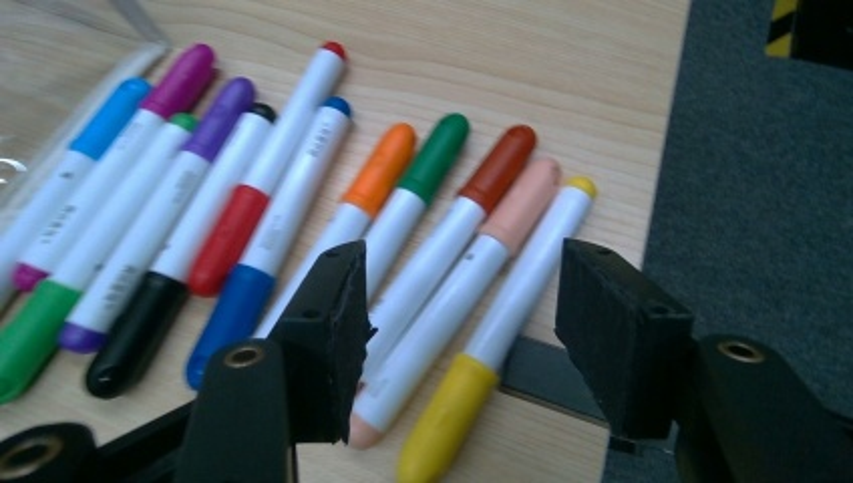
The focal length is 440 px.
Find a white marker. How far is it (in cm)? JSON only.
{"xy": [383, 397], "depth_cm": 15.3}
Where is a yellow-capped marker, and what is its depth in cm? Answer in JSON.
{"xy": [445, 421], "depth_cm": 14.9}
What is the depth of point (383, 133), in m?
0.211
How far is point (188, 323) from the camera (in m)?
0.175
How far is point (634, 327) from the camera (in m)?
0.070
